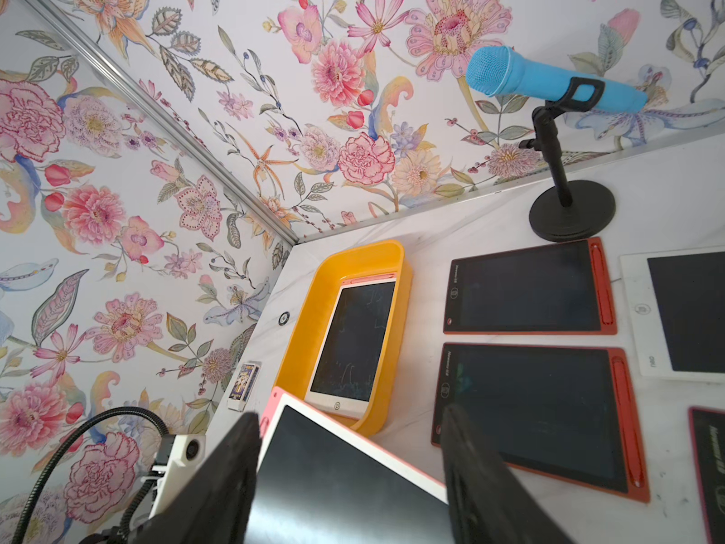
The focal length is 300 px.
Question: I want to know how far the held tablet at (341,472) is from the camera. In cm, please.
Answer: 28.3 centimetres

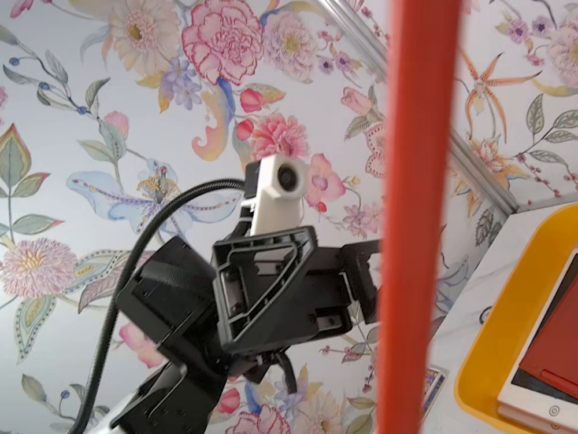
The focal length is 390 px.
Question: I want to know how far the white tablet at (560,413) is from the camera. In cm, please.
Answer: 38.5 centimetres

